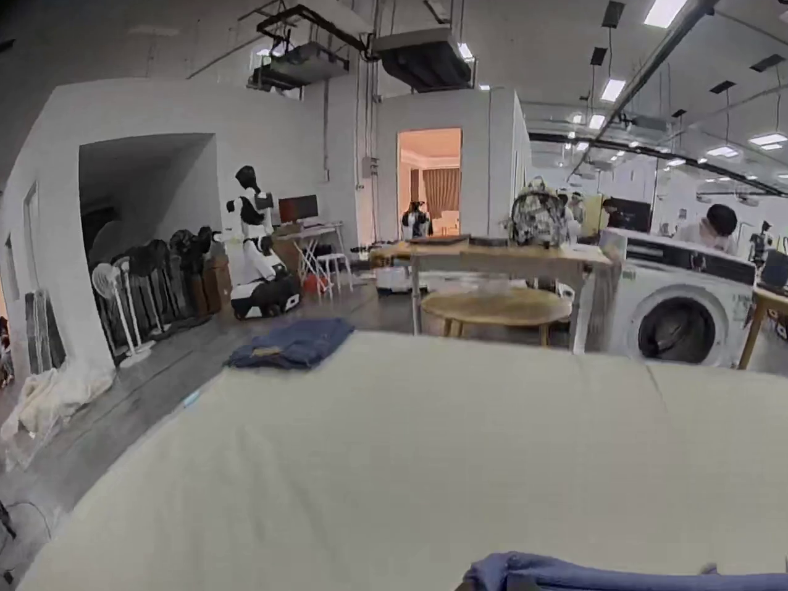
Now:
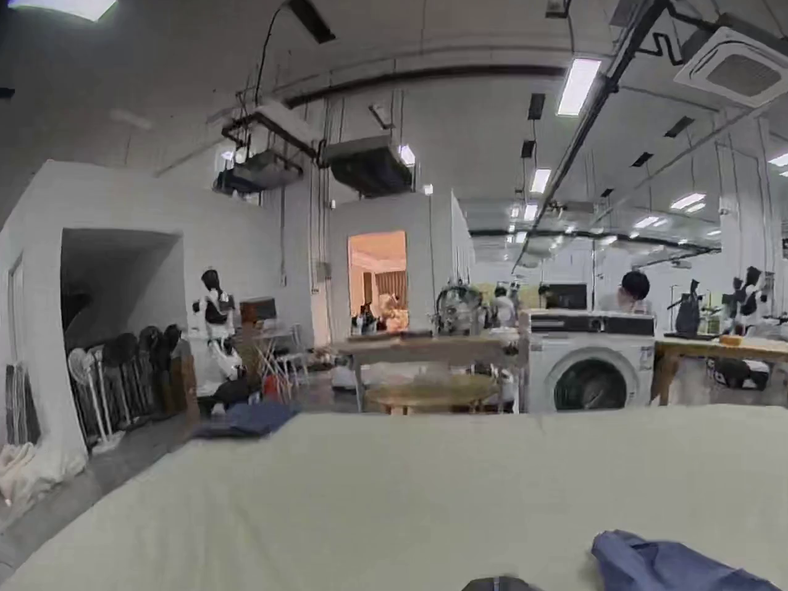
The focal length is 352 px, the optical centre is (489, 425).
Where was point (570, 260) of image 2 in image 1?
[631, 176]
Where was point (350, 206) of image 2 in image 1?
[401, 100]
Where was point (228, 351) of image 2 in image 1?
[266, 250]
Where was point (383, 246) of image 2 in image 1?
[436, 142]
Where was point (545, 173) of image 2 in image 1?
[618, 84]
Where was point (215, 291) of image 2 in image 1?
[252, 189]
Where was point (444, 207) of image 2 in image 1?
[506, 108]
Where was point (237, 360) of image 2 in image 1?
[275, 259]
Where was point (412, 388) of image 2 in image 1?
[472, 300]
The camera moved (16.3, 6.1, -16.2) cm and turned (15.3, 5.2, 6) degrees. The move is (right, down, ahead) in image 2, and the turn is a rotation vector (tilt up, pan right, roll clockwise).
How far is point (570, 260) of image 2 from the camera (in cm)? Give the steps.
Match in image 1: (631, 176)
Lens distortion: too large to triangulate
Depth by eye ≈ 766.4 cm
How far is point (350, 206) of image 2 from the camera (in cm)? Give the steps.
Match in image 1: (401, 100)
Lens distortion: too large to triangulate
Depth by eye ≈ 549.3 cm
